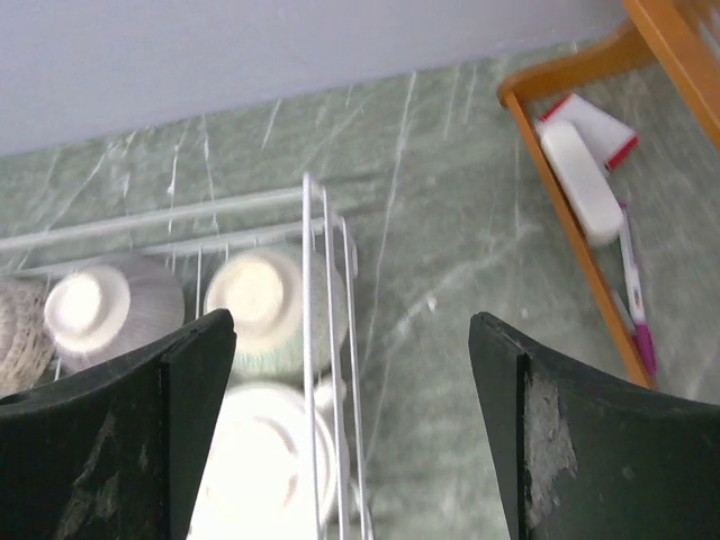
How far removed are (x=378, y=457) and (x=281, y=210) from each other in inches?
9.70

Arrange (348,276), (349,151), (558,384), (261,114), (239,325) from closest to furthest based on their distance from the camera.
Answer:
(558,384) < (239,325) < (348,276) < (349,151) < (261,114)

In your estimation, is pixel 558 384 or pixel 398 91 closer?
pixel 558 384

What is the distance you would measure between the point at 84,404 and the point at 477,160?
0.40m

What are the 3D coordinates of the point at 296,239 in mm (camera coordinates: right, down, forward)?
(-70, -27, 430)

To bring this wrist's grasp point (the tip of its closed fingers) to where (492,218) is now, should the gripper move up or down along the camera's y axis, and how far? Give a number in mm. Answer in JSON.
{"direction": "up", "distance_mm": 60}

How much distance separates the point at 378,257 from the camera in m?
0.41

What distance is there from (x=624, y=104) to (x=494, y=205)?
158 mm

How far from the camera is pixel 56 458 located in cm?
6.5

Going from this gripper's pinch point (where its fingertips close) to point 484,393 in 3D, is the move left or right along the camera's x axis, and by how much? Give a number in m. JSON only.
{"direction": "right", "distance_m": 0.038}

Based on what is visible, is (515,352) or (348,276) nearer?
(515,352)

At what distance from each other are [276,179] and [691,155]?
1.260ft

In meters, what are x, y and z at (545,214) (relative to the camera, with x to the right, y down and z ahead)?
(0.157, -0.047, 0.392)

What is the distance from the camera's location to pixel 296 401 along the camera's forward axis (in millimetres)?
292

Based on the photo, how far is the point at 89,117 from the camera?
49.4 centimetres

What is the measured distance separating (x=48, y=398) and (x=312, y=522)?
0.22 metres

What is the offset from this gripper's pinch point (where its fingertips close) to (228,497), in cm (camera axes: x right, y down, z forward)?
(-8.3, 12.6, 12.2)

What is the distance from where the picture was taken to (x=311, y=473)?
0.801 feet

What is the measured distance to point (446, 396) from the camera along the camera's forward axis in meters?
0.36

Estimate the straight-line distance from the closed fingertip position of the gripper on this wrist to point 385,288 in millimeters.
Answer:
248

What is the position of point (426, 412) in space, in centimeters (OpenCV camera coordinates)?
(4.7, 11.7, 35.7)

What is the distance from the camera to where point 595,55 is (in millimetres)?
386

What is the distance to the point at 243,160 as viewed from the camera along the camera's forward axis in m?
0.47

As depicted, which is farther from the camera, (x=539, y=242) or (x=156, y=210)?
(x=156, y=210)

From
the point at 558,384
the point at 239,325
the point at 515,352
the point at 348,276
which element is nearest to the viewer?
the point at 558,384

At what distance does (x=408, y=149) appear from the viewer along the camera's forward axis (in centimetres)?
43.9

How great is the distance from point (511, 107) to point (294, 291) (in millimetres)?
262
